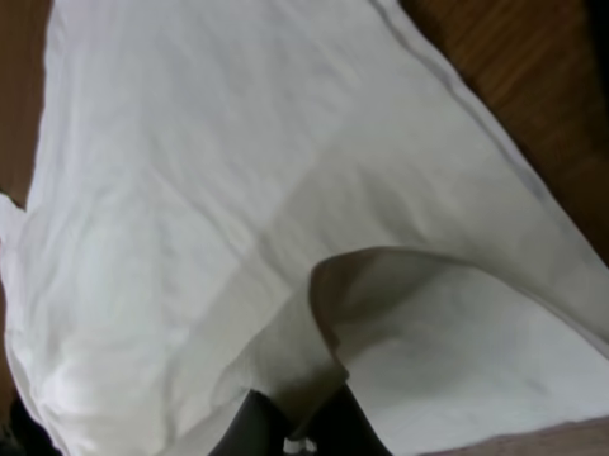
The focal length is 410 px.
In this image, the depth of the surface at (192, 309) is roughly 0.271 metres.
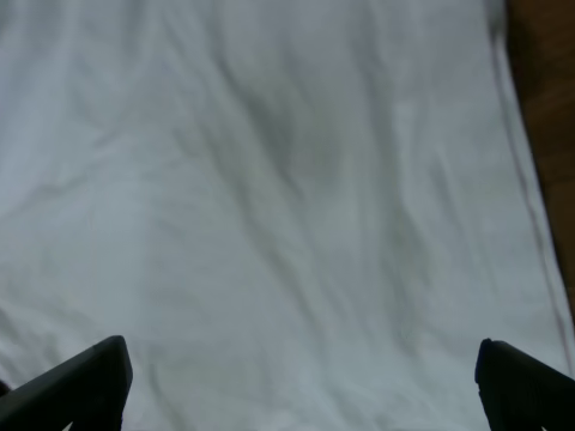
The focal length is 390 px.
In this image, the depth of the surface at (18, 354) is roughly 0.503 metres.
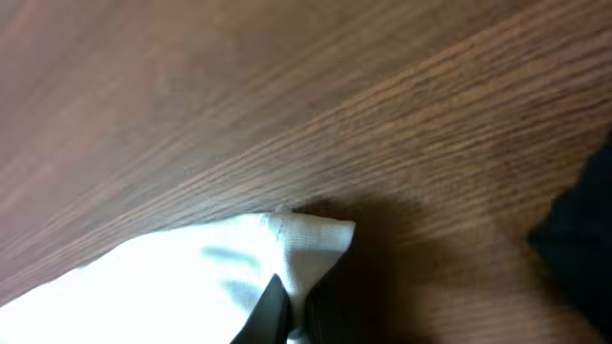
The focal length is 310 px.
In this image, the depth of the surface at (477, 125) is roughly 0.090 metres.
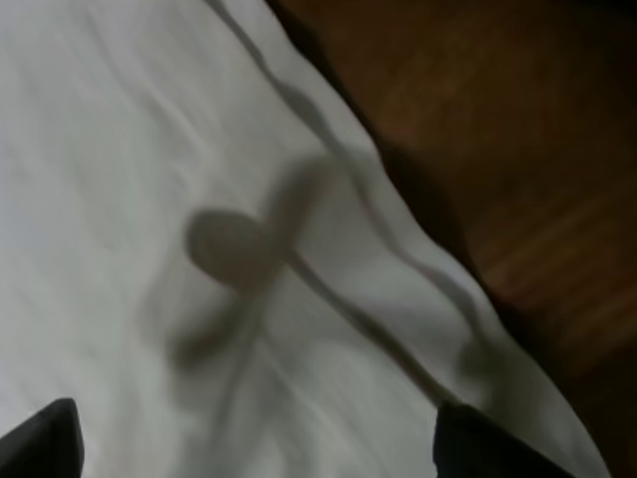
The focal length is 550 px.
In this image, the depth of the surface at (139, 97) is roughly 0.136 metres.
